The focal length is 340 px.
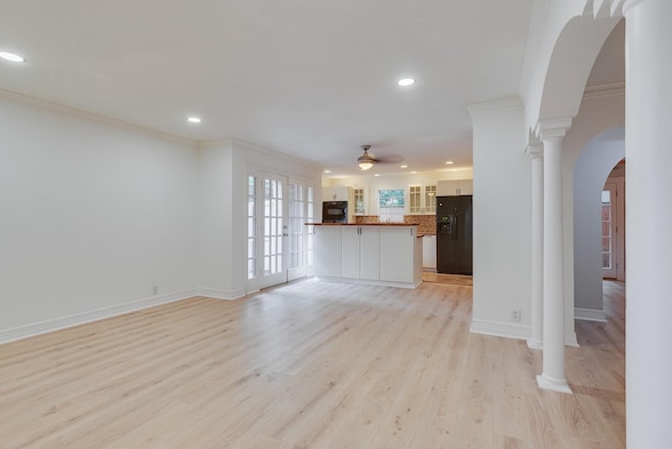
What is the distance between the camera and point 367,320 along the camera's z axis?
410 cm

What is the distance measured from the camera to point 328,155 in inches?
255

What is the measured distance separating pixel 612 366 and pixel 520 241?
1.24m

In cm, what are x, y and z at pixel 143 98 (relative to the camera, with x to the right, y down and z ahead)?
(-199, -130, 345)

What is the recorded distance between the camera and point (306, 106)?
12.1 feet

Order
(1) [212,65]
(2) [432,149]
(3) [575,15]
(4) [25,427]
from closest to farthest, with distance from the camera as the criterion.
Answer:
(3) [575,15], (4) [25,427], (1) [212,65], (2) [432,149]

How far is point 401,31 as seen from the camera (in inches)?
87.3

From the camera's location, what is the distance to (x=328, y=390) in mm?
2398

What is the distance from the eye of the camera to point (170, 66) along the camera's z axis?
2730 millimetres

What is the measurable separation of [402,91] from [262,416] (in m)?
2.95

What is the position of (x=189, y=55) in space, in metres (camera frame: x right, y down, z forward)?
(-1.12, -1.29, 2.55)

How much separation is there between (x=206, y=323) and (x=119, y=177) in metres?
2.19

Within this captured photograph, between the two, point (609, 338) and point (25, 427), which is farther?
point (609, 338)

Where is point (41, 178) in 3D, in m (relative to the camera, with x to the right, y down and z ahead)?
(-3.12, -0.48, 3.53)

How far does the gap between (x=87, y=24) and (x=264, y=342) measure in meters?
2.85

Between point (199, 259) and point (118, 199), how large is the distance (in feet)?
5.13

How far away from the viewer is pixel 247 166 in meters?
5.44

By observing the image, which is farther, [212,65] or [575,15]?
[212,65]

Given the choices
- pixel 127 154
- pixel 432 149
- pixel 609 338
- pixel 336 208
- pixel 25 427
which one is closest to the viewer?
pixel 25 427

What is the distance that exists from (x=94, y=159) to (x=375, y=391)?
405 cm

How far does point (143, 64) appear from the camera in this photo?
268 cm

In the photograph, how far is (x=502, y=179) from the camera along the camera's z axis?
3512mm

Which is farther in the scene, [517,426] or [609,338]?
[609,338]
